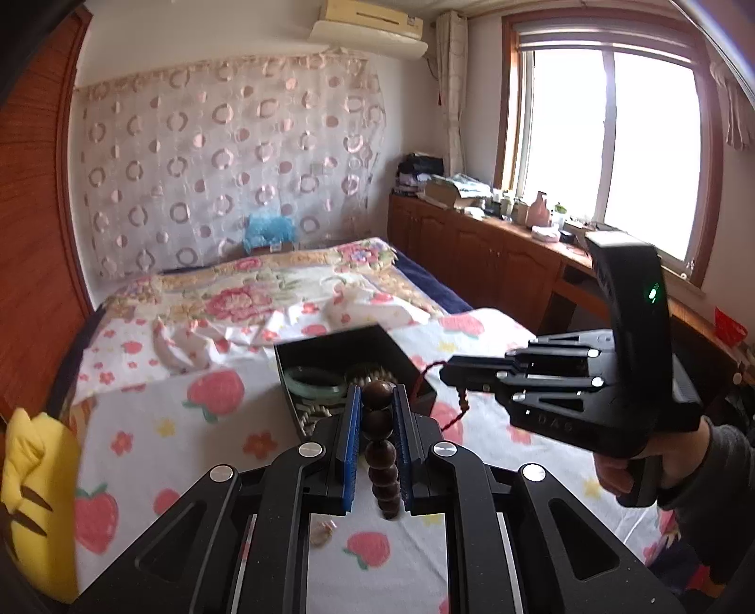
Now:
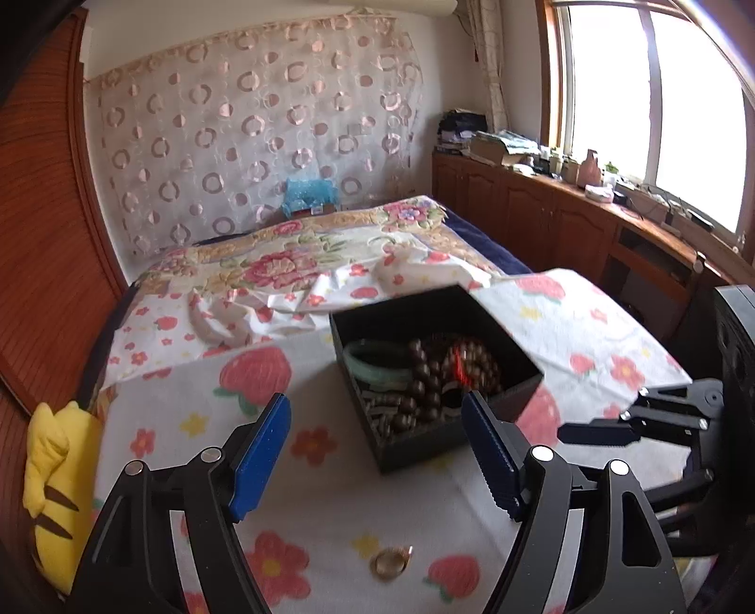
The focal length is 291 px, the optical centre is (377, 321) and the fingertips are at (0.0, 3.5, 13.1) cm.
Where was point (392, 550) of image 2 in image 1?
[319, 524]
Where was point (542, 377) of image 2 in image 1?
[437, 395]
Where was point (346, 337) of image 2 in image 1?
[286, 364]
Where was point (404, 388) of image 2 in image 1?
[332, 403]
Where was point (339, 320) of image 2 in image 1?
[282, 350]
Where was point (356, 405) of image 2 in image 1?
[292, 416]
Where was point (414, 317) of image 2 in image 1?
[340, 350]
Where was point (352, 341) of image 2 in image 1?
[291, 367]
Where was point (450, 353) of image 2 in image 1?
[368, 378]
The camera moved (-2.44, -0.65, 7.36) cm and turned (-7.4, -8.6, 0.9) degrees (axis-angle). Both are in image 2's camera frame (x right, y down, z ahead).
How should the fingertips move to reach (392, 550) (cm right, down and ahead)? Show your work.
Same point in image 1: (319, 524)
Lens distortion: too large to triangulate
Estimated depth ≈ 14.5 cm
Right of the camera ≈ 1.0 cm
Down from the camera ≈ 14.8 cm
Offset = (right, down, depth) − fingertips = (1.0, 14.8, 14.5) − (0.0, 3.5, 13.1) = (1.0, 11.3, 1.4) cm
If I closed now, would that point be between the fingertips? no
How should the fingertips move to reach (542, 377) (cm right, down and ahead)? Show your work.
Same point in image 1: (437, 395)
Lens distortion: too large to triangulate
Estimated depth ≈ 17.9 cm
Right of the camera ≈ 11.7 cm
Down from the camera ≈ 3.9 cm
Offset = (right, down, depth) − fingertips = (11.7, 3.9, 17.9) − (0.0, 3.5, 13.1) = (11.7, 0.4, 4.8) cm
If I closed now, would that point be between the fingertips? no
